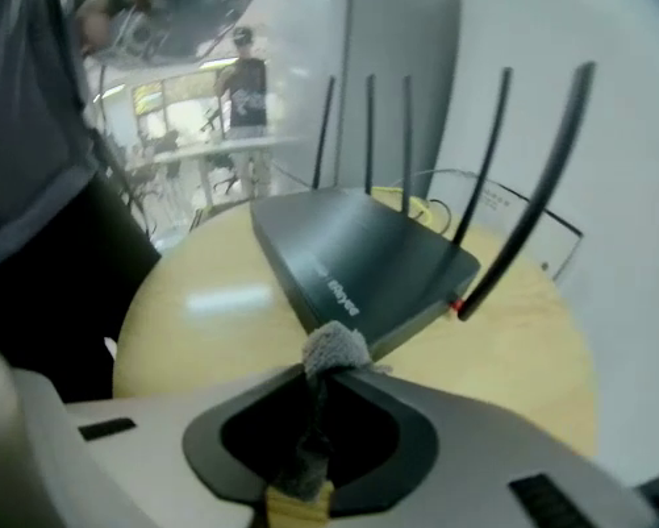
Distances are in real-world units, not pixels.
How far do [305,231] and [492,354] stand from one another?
0.733ft

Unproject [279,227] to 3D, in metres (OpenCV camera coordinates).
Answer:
(-0.055, -0.041, 0.214)

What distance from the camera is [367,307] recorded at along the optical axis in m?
0.13

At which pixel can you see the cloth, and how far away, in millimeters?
[333,348], 98 millimeters

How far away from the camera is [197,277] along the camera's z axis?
0.21 metres

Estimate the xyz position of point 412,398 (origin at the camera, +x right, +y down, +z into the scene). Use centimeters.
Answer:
(3.1, 5.0, 6.3)

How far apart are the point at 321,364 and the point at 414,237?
165 millimetres

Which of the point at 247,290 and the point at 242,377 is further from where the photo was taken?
the point at 247,290

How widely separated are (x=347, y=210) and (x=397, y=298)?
0.15 meters

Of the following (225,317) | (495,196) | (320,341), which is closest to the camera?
(320,341)

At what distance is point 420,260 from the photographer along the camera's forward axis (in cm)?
17.4

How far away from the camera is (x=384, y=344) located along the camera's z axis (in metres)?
0.12

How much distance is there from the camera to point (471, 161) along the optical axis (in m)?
0.40

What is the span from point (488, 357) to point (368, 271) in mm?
141

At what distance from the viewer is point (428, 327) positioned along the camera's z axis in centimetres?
17.0

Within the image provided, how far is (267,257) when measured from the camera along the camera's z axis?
227mm

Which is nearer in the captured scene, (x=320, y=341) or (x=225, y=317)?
(x=320, y=341)

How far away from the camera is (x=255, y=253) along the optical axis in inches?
9.64
